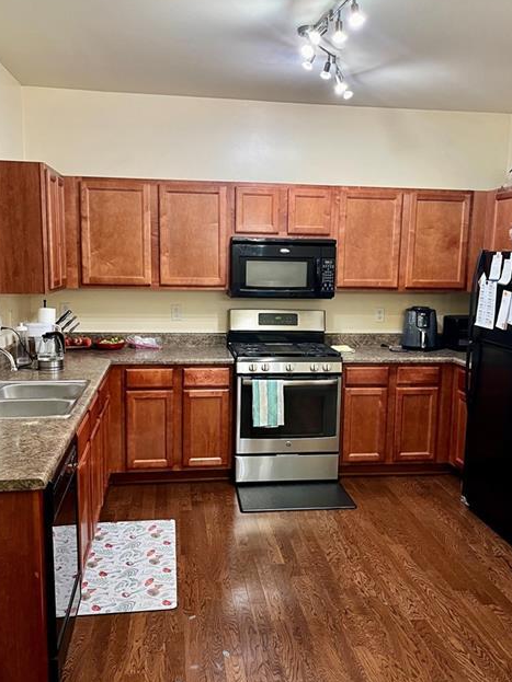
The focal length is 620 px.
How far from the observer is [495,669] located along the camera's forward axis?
92.0 inches

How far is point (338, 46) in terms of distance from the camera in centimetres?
329

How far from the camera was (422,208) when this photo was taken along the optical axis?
175 inches

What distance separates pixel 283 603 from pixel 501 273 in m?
2.10

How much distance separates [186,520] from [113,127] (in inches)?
107

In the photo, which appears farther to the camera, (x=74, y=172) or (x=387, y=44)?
(x=74, y=172)

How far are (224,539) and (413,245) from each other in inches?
96.9

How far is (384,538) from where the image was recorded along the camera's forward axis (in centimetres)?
346

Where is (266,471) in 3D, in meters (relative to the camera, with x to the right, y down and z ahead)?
(0.07, 0.88, 4.17)

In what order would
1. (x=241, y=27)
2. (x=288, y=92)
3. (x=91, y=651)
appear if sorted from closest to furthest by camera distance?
1. (x=91, y=651)
2. (x=241, y=27)
3. (x=288, y=92)

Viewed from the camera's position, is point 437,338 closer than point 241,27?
No

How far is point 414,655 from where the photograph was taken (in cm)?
242

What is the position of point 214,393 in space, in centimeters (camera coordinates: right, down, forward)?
(-28, 35, 415)

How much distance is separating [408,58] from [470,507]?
8.92 feet

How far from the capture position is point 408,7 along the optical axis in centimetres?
281

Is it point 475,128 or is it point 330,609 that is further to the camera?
point 475,128

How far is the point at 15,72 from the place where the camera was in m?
3.94

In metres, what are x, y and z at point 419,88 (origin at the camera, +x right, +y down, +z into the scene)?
(1.08, -1.67, 4.07)

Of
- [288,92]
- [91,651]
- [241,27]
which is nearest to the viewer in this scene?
[91,651]

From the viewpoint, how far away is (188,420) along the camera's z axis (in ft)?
13.6

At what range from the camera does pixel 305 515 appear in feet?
12.3

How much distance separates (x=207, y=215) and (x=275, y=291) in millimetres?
703

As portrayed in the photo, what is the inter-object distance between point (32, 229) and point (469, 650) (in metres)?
3.00
